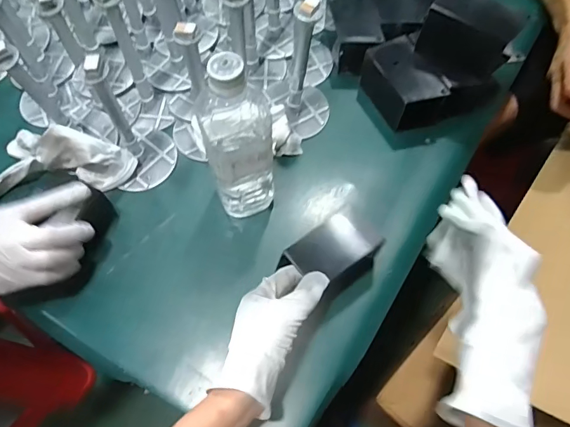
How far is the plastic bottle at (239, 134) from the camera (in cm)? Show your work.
Edges: (217, 53), (260, 212)
Physical size ≈ 16.6 cm
Apparent size = sqrt((260 - 217)^2 + (212 - 53)^2) = 165 px
Focal length ≈ 420 px
Distance from the camera = focal length * physical size / apparent size = 420 * 16.6 / 165 = 42.3 cm
